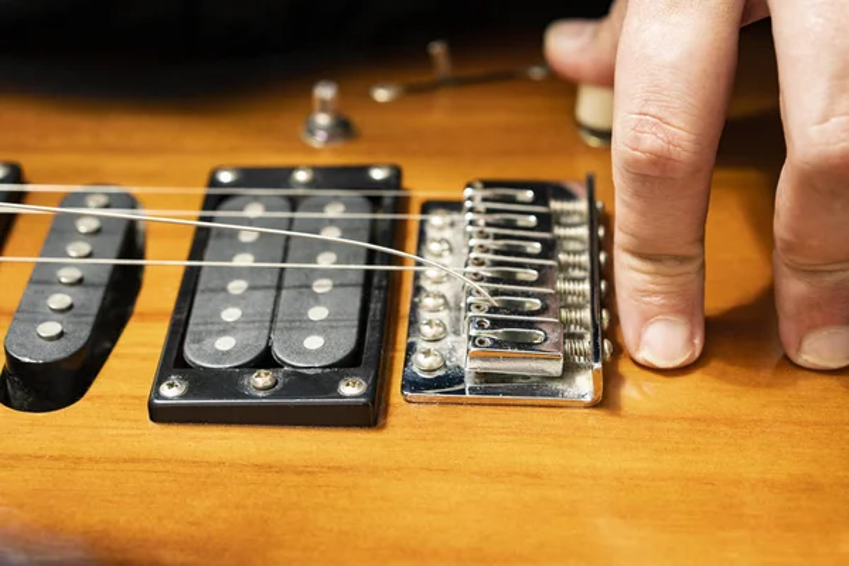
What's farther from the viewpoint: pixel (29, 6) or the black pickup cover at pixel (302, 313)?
pixel (29, 6)
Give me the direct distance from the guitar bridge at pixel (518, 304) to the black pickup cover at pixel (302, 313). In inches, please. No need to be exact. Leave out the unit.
2
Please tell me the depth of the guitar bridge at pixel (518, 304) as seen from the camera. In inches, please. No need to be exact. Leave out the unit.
14
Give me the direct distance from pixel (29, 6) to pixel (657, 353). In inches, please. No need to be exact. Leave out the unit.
8
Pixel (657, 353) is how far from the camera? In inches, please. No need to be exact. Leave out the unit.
14
